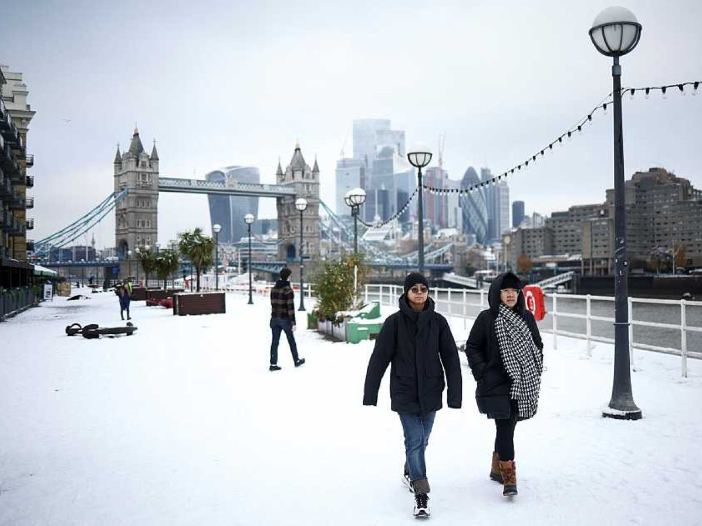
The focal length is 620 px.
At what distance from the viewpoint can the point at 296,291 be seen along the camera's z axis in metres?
43.7

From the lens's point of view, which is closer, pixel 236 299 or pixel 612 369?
pixel 612 369

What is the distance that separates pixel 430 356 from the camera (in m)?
4.22

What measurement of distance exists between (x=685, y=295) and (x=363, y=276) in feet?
157

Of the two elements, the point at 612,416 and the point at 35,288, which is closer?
the point at 612,416

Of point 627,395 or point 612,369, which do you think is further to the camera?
point 612,369

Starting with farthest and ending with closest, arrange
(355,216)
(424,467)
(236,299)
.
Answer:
(236,299), (355,216), (424,467)

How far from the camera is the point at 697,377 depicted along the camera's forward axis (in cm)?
851

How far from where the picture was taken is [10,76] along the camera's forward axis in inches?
2111

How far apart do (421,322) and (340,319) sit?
9996 mm

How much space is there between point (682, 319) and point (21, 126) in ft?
183

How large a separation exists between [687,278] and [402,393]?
240 ft

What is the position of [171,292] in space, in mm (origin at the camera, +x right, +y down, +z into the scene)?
(-9491, 1548, 32444)

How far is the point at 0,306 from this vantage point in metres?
22.4

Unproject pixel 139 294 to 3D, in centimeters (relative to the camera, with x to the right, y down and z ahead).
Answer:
(-1298, 191, 3770)

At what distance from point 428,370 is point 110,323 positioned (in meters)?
17.6

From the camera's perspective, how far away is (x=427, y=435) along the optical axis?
14.2 feet

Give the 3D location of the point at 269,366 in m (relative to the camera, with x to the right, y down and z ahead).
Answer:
(-1.36, 1.72, 10.21)

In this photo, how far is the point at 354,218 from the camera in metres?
20.2

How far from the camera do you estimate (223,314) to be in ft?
78.4

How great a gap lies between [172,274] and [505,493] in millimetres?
39438

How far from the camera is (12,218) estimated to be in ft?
150

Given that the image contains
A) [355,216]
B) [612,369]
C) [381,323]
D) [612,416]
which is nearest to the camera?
[612,416]
